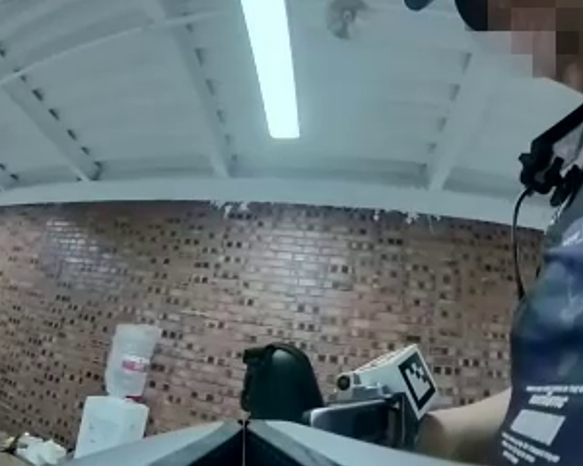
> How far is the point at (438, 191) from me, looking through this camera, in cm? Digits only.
227.2
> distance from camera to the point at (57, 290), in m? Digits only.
1.988
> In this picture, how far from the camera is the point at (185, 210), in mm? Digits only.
2296
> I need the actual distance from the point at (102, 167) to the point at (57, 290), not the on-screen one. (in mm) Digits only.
1394
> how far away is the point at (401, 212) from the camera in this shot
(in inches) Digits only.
86.4
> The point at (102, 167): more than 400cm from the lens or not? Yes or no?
no
